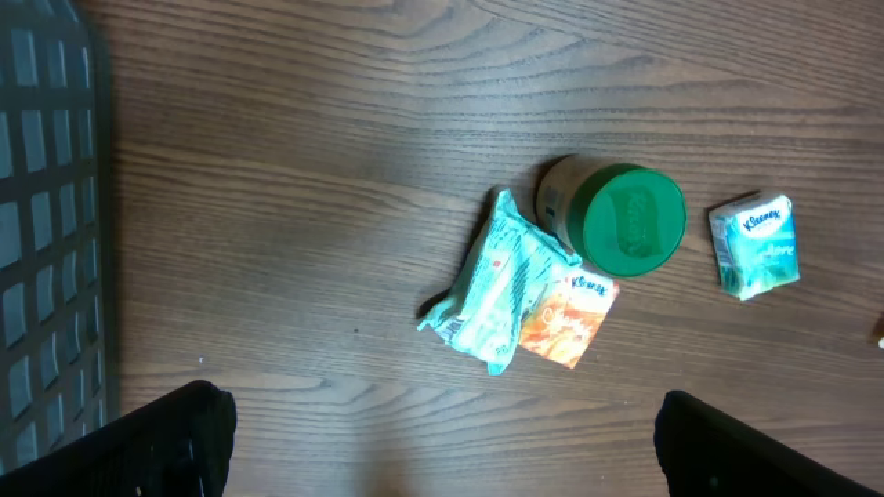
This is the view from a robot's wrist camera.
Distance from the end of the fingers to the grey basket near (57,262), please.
Looks like 229 millimetres.
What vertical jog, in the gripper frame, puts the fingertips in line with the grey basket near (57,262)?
It's 31 millimetres down.
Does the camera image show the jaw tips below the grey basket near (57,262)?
Yes.
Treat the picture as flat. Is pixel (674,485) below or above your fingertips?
Pixel (674,485) appears below the fingertips in the picture.
